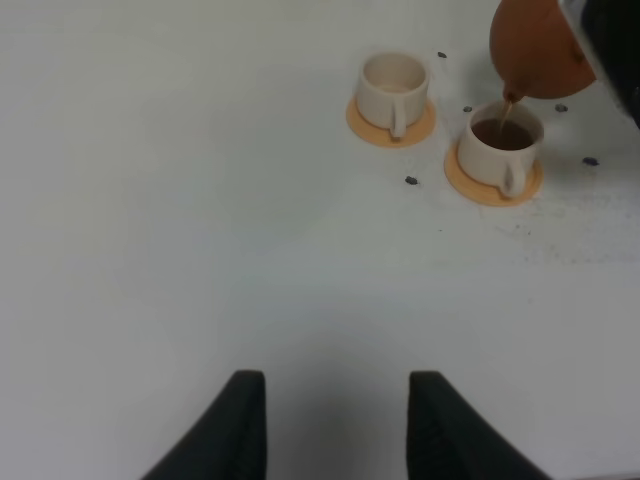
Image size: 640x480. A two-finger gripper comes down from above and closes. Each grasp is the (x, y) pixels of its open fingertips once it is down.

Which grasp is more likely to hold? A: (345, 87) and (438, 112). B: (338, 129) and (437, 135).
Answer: A

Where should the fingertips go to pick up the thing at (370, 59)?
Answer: [[344, 90], [439, 97]]

